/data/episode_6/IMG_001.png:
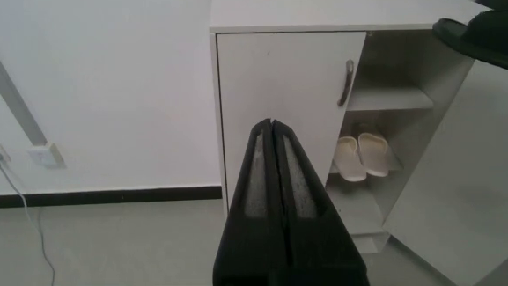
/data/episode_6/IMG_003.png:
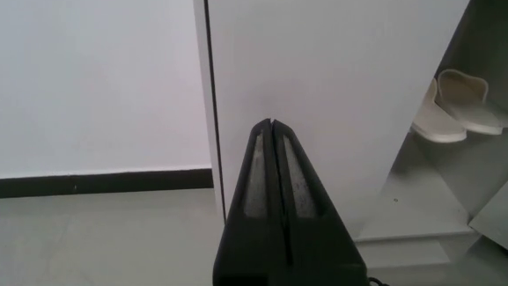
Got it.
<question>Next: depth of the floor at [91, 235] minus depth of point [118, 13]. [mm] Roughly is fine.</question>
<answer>182mm more distance.</answer>
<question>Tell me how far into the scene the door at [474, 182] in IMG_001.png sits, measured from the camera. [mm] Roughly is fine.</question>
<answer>About 605mm from the camera.</answer>
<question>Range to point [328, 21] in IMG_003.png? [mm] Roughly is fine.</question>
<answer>The depth is 238mm.</answer>
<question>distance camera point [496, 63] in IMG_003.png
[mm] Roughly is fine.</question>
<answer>Maybe 482mm.</answer>
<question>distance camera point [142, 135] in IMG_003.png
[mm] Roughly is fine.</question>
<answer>635mm.</answer>
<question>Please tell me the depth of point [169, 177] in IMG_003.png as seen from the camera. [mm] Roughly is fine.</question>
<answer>Roughly 711mm from the viewpoint.</answer>
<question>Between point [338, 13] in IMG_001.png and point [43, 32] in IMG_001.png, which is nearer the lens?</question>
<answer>Point [338, 13] in IMG_001.png is closer.</answer>
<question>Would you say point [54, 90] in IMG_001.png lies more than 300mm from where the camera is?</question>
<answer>Yes</answer>
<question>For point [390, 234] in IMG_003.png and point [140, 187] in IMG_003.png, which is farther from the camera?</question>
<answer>It's point [140, 187] in IMG_003.png.</answer>
